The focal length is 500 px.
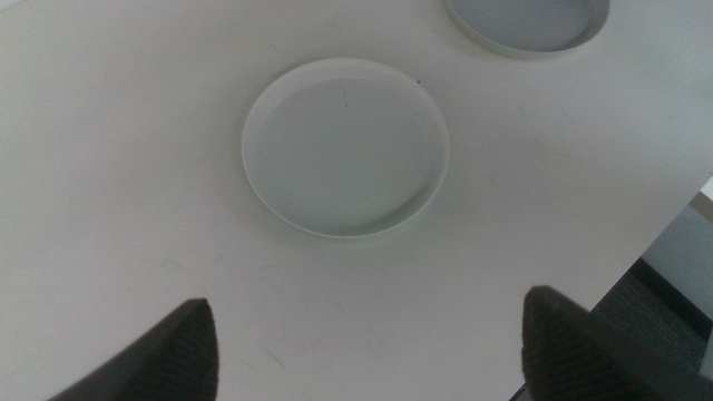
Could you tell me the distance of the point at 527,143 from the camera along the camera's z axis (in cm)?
49.1

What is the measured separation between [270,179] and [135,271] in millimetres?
133

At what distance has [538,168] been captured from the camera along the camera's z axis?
0.478 metres

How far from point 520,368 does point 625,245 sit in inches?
5.90

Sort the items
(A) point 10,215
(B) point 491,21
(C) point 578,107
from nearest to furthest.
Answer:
1. (A) point 10,215
2. (C) point 578,107
3. (B) point 491,21

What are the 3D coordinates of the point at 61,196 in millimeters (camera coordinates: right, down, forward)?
(-262, -6, 443)

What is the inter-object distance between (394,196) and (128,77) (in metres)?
0.292

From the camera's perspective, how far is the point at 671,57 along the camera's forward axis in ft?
1.796

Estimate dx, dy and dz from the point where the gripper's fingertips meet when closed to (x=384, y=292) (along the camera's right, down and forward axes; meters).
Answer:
(0.015, 0.045, 0.297)

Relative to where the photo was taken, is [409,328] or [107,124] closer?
[409,328]

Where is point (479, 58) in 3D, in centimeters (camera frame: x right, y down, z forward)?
(12.5, -15.4, 53.8)

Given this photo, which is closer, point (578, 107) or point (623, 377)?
point (623, 377)

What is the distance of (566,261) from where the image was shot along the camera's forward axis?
0.436 meters

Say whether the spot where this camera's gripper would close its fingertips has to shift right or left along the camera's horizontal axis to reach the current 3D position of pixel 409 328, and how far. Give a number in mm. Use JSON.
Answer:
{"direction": "right", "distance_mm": 34}

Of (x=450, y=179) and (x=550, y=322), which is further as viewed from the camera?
(x=450, y=179)

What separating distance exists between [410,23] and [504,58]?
10.9 cm

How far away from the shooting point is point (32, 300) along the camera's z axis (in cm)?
40.2

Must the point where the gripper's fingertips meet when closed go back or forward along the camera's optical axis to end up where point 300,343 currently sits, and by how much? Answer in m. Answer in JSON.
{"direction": "forward", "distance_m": 0.276}

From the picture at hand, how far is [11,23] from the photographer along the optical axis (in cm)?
52.6

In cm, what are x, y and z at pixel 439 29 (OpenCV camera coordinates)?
(8.5, -19.1, 55.5)

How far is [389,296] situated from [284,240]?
0.102 meters

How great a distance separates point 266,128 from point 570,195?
0.288 meters

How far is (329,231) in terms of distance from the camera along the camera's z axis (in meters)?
0.430

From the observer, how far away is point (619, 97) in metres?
0.520

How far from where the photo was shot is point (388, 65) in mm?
532

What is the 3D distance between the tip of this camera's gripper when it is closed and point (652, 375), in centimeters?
5.8

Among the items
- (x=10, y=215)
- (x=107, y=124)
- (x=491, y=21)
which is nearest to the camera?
(x=10, y=215)
